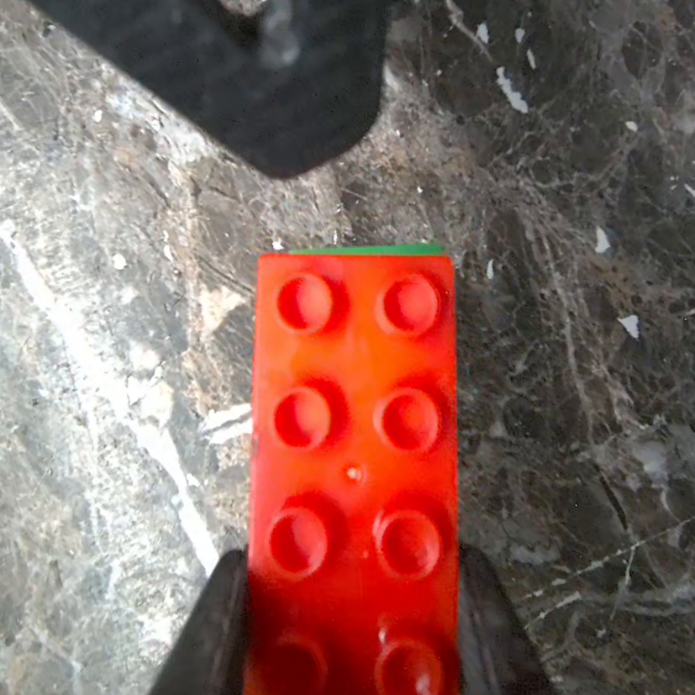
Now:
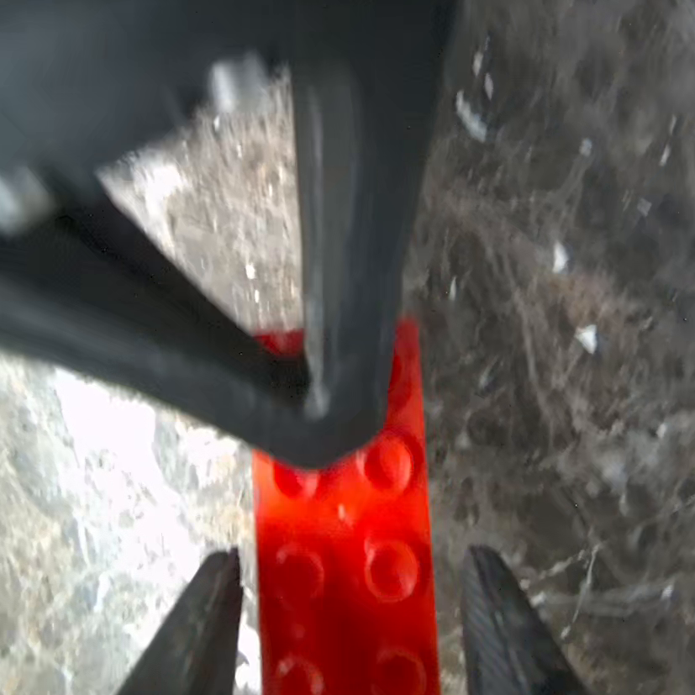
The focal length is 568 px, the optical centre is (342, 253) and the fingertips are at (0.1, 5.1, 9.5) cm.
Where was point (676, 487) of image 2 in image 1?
out of view
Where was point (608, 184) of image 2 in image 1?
[653, 166]
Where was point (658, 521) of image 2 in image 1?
out of view
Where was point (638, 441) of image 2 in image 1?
[681, 434]
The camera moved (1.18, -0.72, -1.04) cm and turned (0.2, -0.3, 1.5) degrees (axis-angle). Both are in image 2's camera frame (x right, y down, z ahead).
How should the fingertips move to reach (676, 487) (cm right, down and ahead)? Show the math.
Match in image 1: out of view, so can't triangulate
Depth ≈ 19.6 cm
Right of the camera ≈ 11.6 cm
Down from the camera ≈ 7.5 cm
Offset = (right, down, depth) − fingertips = (11.6, 7.5, 19.6) − (0.1, 5.1, 9.5) = (11.5, 2.4, 10.1) cm
Is that point where the fingertips would close? no
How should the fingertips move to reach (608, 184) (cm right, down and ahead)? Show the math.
Match in image 1: (653, 166)
Lens distortion: small
With the camera's turn undone = (653, 166) rotated by (-0.2, 0.3, -1.5) degrees = (654, 160)
Shift in x = 654 − 608 = 46 px
Pixels from centre = 654 − 342 = 312 px
Depth = (focal length × move right − pixels from centre × move ahead) ÷ shift = (568 × 1.18 − 312 × (-1.04)) ÷ 46 = (670.24 − (-324.48)) ÷ 46 = 994.72 ÷ 46 = 21.6 cm
Right of the camera = (x − centre x) × depth ÷ focal length = (608 − 342) × 21.6 ÷ 568 = 10.1 cm
Down from the camera = (y − centre y) × depth ÷ focal length = (184 − 253) × 21.6 ÷ 568 = -2.6 cm
Offset = (right, down, depth) − fingertips = (10.1, -2.6, 21.6) − (0.1, 5.1, 9.5) = (10.0, -7.7, 12.1) cm
Is that point where the fingertips would close? no
